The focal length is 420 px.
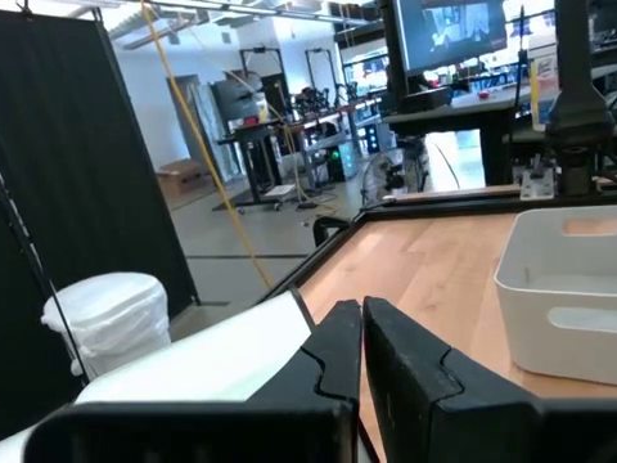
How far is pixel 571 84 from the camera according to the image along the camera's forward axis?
0.61 meters

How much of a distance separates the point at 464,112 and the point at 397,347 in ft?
3.79

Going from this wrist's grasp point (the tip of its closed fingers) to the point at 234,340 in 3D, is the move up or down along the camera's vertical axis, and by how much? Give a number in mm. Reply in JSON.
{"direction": "down", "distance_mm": 19}

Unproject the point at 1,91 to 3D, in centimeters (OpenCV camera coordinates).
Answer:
(-124.4, -56.6, 170.8)

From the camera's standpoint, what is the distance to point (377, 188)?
359.0cm

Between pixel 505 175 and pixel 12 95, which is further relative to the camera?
pixel 12 95

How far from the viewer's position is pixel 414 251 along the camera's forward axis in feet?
2.06

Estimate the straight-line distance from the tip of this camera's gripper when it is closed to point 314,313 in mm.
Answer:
418

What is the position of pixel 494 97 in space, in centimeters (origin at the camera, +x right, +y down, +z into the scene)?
(51.3, -37.1, 113.6)

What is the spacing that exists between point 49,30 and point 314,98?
3.01 metres

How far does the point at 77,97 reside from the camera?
2021 mm

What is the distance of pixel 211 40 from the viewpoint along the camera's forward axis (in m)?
4.70

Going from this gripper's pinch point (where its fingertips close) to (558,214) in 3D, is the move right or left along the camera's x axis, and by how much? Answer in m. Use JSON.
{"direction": "right", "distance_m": 0.257}

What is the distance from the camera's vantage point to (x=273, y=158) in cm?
470.3

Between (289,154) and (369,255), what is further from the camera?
(289,154)

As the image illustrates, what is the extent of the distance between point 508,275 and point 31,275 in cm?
189.5

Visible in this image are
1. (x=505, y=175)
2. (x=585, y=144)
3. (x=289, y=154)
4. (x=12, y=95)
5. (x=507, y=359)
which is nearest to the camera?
(x=507, y=359)

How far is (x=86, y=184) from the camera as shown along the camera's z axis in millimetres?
2030

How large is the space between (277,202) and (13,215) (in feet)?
10.01

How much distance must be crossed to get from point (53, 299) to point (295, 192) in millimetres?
3357

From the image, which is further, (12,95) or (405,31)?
(12,95)

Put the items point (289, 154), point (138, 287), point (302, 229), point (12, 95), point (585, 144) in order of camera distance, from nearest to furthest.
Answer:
point (585, 144) → point (138, 287) → point (12, 95) → point (302, 229) → point (289, 154)

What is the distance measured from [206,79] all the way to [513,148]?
453.8 centimetres

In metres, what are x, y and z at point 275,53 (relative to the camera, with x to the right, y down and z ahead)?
(-0.374, -2.048, 4.808)

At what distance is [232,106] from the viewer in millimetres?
4746

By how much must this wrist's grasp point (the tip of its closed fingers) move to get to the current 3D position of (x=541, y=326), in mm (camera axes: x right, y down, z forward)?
(163, 51, 198)

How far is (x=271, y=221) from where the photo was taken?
12.936 ft
